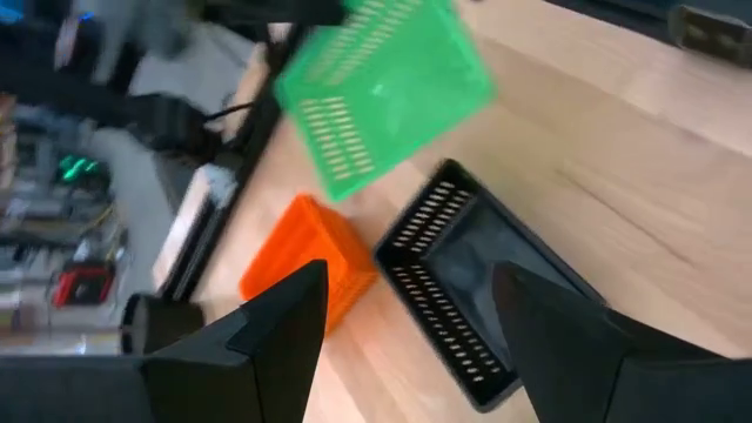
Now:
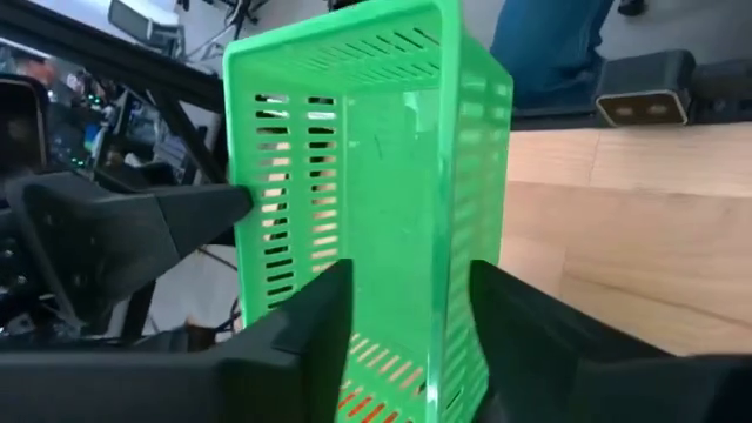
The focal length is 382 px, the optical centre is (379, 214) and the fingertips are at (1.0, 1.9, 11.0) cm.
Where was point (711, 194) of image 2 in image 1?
[721, 143]
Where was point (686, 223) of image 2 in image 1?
[681, 160]
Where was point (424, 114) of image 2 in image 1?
out of view
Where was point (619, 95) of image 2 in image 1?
[698, 11]
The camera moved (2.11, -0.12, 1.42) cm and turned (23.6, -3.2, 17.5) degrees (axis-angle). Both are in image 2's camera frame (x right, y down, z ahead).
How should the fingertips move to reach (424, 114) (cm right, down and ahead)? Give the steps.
Match in image 1: out of view, so can't triangulate
Estimated depth: about 17.5 cm
Right of the camera = (x - centre x) * depth / focal length = (424 - 379) * 17.5 / 382 = 2.1 cm
Down from the camera = (y - centre y) * depth / focal length = (114 - 214) * 17.5 / 382 = -4.6 cm
From the fingertips = (right, down, depth) - fingertips = (2.1, -4.6, 17.5) - (1.0, 1.9, 11.0) = (1.1, -6.5, 6.5) cm
Between the fingers? no
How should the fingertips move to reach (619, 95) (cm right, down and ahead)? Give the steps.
Match in image 1: (698, 11)
Lens distortion: small, but the point shifts too little to triangulate reliably
Estimated depth: about 22.6 cm
Right of the camera: about 14.4 cm
Down from the camera: about -7.1 cm
From the fingertips = (right, down, depth) - fingertips = (14.4, -7.1, 22.6) - (1.0, 1.9, 11.0) = (13.4, -9.0, 11.6) cm
Between the fingers? no
